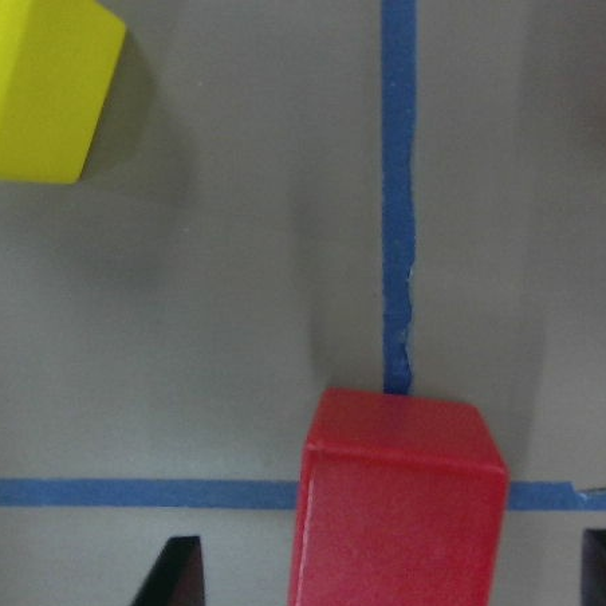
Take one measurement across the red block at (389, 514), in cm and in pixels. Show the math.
Actual size ≈ 4.9 cm
Endpoints: (298, 503), (499, 529)
Size in the image = √((499 - 298)² + (529 - 503)²) = 203 px
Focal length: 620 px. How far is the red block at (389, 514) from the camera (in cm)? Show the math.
Distance from the camera = focal length × actual size / size in the image = 620 × 4.9 / 203 = 15.0 cm
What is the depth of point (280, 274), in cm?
19.3
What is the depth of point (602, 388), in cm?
19.2
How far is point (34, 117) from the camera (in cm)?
15.0
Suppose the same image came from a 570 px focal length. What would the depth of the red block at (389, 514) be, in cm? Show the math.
Distance from the camera = focal length × actual size / size in the image = 570 × 4.9 / 203 = 13.8 cm
